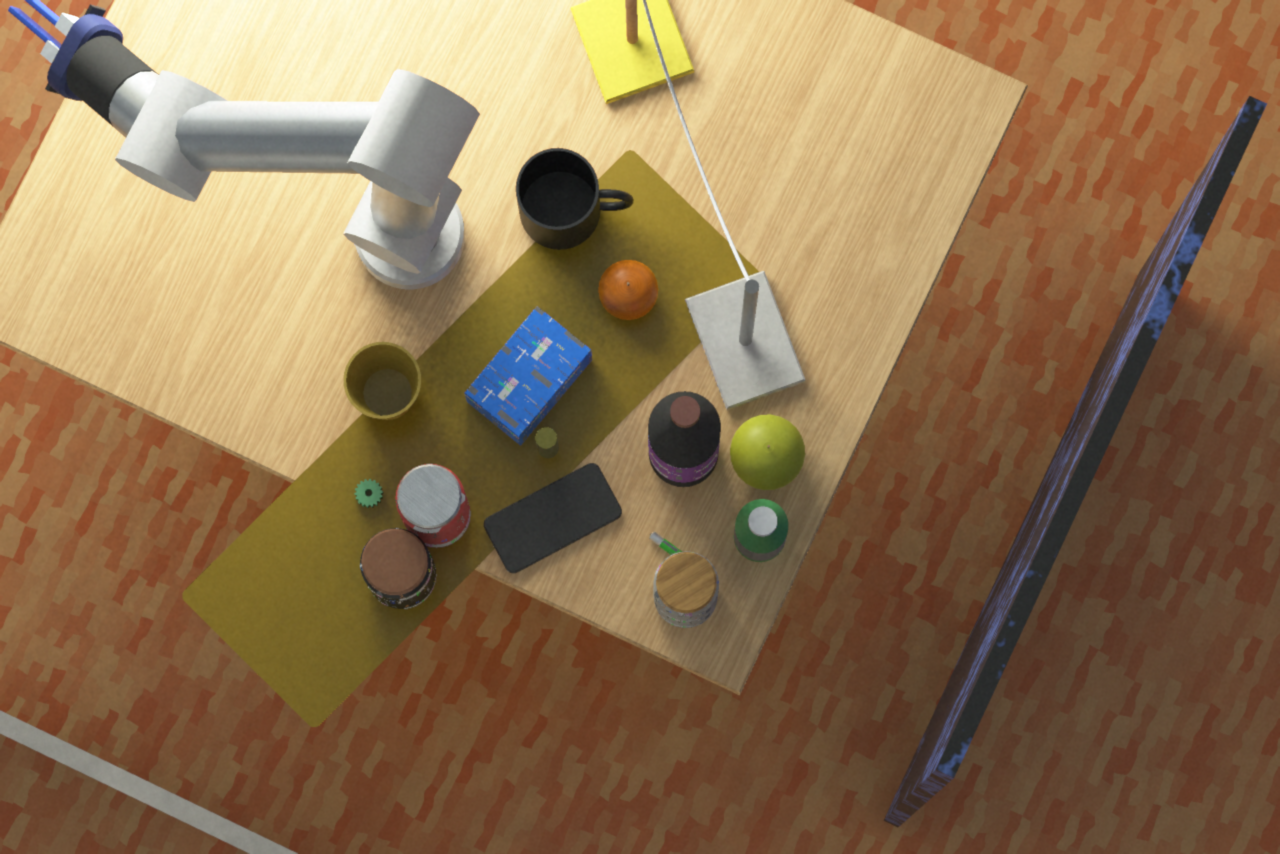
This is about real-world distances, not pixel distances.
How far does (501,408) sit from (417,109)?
0.598m

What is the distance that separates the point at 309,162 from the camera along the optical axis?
3976 mm

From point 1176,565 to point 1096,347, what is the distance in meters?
0.290

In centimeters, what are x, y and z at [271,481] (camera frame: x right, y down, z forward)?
(-45.9, 6.8, 514.9)

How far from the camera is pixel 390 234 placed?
14.179ft

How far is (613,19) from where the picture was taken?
4.524 metres

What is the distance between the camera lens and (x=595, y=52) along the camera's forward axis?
451.9 cm

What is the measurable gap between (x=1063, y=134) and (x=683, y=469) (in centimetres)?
109.3

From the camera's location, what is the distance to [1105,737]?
5097 millimetres

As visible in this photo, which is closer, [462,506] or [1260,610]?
[462,506]

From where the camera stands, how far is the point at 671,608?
4300 millimetres

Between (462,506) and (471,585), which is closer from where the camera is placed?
(462,506)

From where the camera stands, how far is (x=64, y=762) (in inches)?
158.69

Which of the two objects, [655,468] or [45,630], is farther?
[45,630]

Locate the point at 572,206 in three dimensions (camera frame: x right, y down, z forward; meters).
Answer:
(-0.074, -0.240, 4.504)

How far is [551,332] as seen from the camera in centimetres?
442.3

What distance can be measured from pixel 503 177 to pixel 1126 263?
101.5 centimetres
